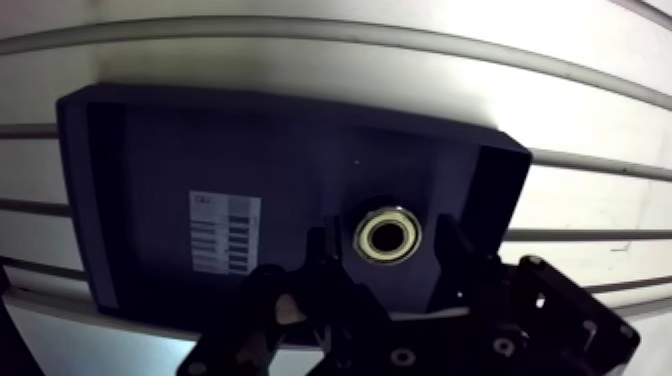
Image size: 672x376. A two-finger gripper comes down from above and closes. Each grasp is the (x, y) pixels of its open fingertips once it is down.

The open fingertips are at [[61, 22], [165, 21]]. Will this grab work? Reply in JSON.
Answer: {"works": false, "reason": "misses"}

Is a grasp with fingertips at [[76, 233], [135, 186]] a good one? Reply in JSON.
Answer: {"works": true}

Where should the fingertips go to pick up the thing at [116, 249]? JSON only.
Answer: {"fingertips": [[275, 137], [293, 73]]}

